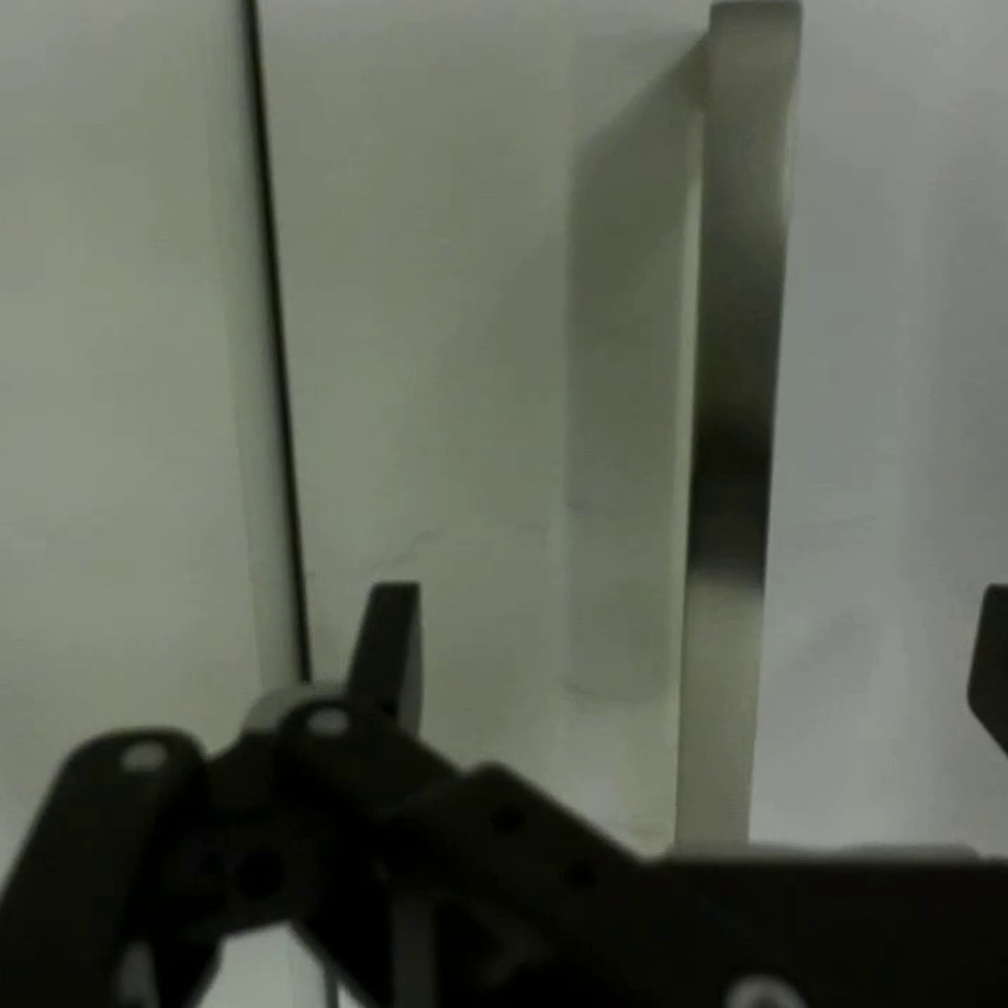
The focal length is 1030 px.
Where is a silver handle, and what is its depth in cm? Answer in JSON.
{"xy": [727, 326], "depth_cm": 14.8}
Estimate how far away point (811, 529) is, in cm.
18.4
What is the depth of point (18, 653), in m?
0.215
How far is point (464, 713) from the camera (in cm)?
20.4
